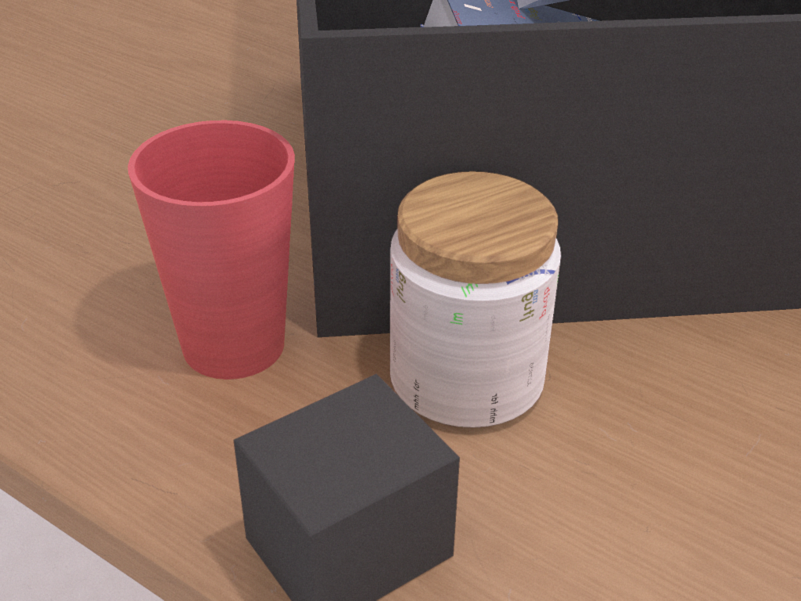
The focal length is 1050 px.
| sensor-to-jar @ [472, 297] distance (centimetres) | 45.2 |
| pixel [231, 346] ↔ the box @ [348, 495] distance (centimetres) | 14.8 |
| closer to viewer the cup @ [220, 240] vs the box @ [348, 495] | box |
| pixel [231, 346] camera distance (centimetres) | 51.6 |
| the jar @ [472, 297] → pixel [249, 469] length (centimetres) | 12.0 |
